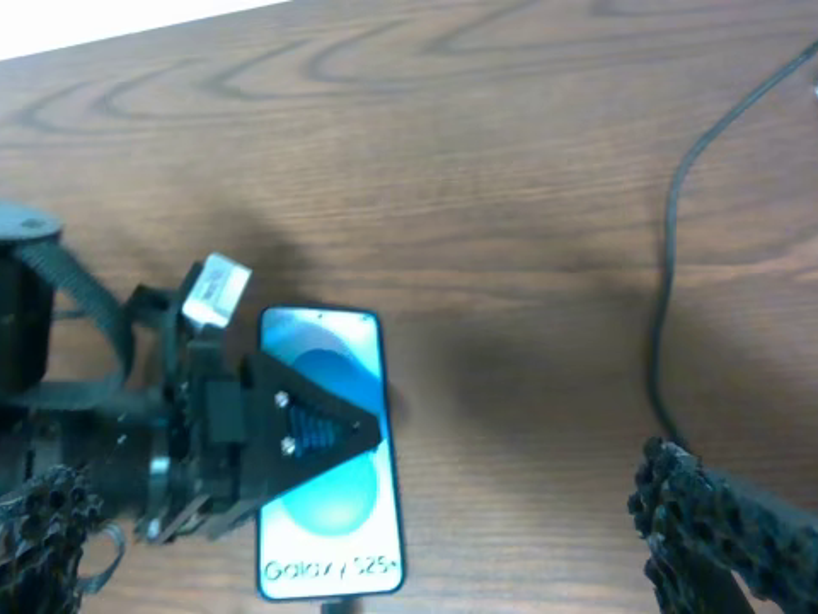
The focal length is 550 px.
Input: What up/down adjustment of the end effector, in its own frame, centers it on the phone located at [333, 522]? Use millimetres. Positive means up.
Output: -145
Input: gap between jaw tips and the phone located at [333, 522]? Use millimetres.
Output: 199
